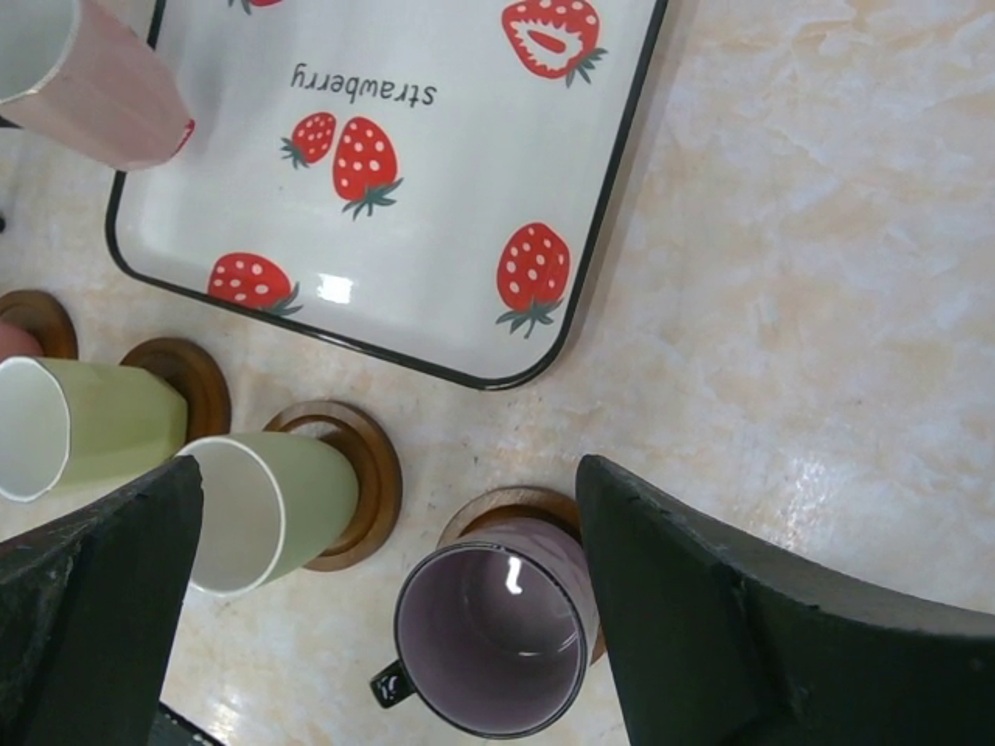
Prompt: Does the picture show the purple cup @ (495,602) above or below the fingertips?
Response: below

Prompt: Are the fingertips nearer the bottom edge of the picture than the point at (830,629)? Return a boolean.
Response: false

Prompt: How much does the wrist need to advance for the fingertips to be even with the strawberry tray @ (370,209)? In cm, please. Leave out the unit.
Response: 27.9

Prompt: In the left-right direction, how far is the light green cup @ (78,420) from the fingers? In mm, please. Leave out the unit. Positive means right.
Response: -179

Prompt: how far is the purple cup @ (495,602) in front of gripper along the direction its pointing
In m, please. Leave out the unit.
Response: 0.070

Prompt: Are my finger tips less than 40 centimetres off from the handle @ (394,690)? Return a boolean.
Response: true

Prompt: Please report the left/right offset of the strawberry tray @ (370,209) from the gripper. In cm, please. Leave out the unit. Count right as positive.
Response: -1.8

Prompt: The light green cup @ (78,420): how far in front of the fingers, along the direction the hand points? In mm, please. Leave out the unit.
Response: 143

